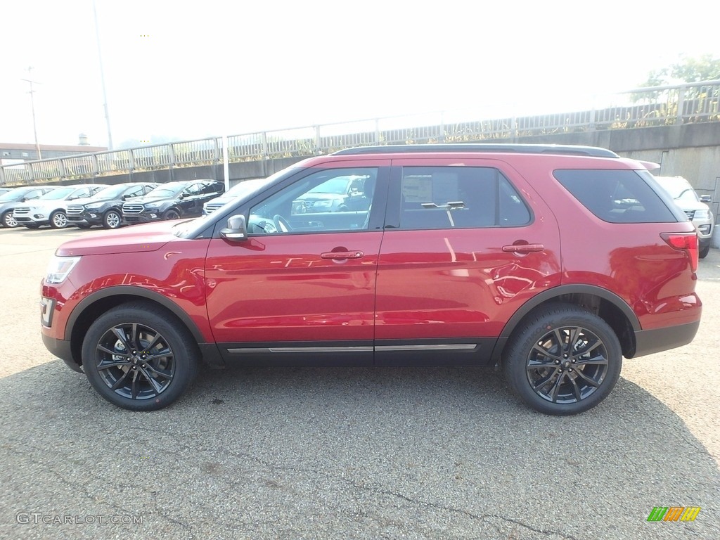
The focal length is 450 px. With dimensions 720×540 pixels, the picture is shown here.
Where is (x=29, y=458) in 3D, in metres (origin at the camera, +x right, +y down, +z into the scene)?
(-2.02, 1.15, 2.73)

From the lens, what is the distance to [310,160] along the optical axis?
10.6 ft

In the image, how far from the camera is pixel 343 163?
3.18 meters

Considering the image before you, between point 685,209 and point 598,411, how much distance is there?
24.5ft

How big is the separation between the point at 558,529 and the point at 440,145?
8.18 ft

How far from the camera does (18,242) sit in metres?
13.0

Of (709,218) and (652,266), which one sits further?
(709,218)

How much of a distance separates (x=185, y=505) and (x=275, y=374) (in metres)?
1.59

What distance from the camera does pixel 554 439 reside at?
2.89 metres

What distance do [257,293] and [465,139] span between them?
45.0 feet

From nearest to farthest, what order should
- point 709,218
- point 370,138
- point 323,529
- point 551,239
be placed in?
1. point 323,529
2. point 551,239
3. point 709,218
4. point 370,138

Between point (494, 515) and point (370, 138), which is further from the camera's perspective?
point (370, 138)

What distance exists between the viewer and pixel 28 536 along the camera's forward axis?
2.14 m

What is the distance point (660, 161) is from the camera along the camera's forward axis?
40.3 ft

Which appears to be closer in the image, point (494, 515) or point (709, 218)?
point (494, 515)

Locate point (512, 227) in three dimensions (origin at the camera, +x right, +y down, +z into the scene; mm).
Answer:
(1039, -289, 3037)

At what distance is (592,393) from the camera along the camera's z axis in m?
3.17

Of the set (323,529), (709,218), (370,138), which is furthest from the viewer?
(370,138)

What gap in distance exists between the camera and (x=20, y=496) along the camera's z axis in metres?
2.40

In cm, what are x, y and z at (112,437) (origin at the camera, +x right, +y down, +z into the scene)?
(-163, 111, 295)

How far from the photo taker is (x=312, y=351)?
3162mm

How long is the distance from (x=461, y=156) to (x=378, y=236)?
2.78 ft

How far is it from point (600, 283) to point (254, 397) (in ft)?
8.65
